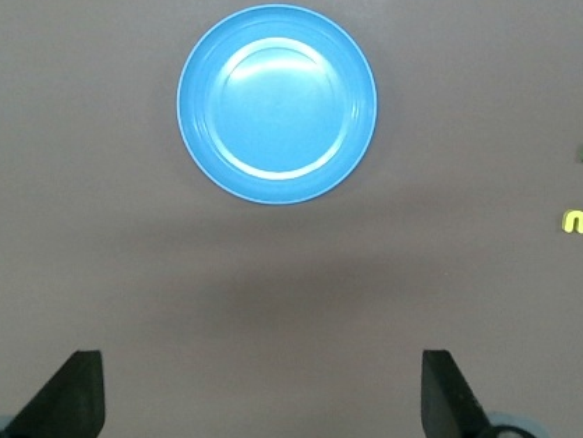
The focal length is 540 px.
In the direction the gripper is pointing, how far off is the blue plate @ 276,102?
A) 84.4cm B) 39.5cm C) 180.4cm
B
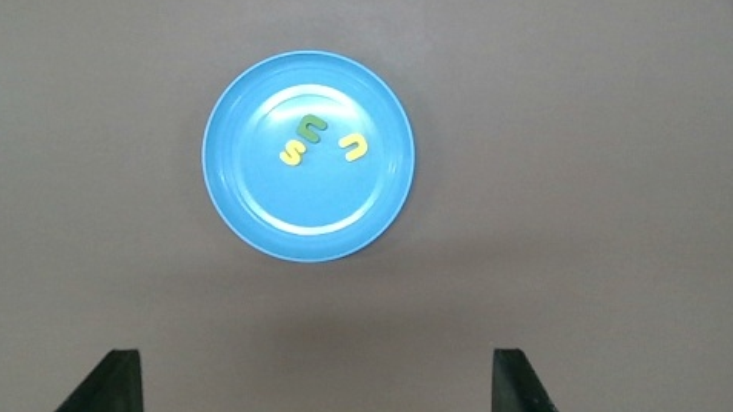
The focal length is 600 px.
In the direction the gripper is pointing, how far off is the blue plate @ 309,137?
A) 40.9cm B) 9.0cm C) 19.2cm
A
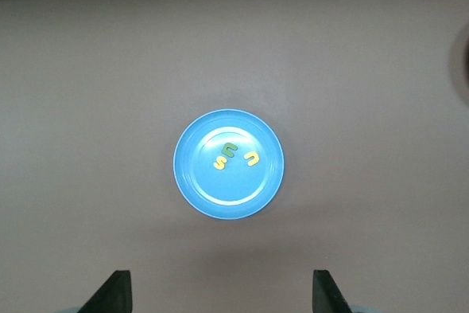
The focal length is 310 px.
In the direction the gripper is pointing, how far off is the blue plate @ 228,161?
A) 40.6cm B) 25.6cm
A
